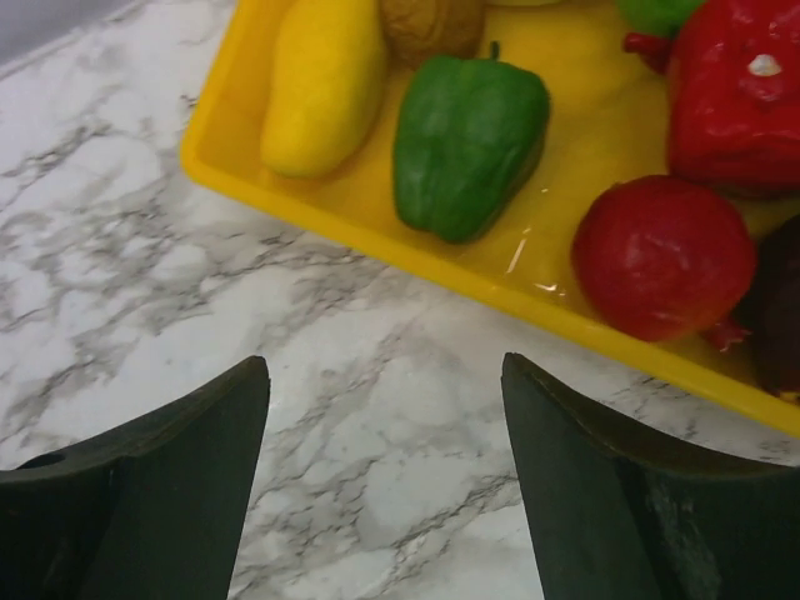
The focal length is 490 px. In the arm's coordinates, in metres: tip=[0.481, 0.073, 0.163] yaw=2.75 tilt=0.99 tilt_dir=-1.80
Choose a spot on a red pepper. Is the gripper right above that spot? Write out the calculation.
Red pepper: pixel (731, 68)
Spot straight below the gripper: (451, 359)
Offset right in the picture ≈ 0.122 m
Offset up in the picture ≈ 0.108 m
Picture right, in the arm's axes = (cos(yaw), sin(yaw)) = (cos(2.75), sin(2.75)) = (-0.924, 0.382)
Picture up, in the arm's axes = (-sin(yaw), cos(yaw)) = (-0.382, -0.924)
Move = offset right × picture right + offset up × picture up = 0.122 × (-0.924, 0.382) + 0.108 × (-0.382, -0.924) = (-0.154, -0.053) m
Goal = tip + move = (0.481, 0.073) + (-0.154, -0.053) = (0.327, 0.020) m
Distance to move = √((-0.154)² + (-0.053)²) = 0.163 m
Lined up (within 0.02 m)? 0.163 ≥ 0.02, so no
